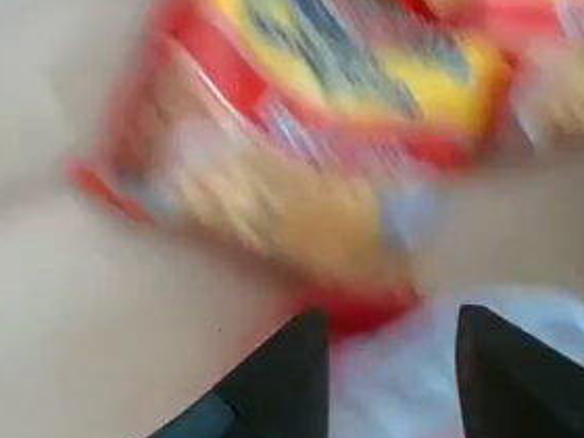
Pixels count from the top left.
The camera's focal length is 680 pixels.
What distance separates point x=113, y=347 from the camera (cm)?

24.4

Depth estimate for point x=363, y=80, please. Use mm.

235

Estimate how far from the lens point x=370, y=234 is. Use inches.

9.0

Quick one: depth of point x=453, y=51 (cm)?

25.0

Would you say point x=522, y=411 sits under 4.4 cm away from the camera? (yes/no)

no

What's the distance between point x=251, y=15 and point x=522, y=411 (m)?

0.180

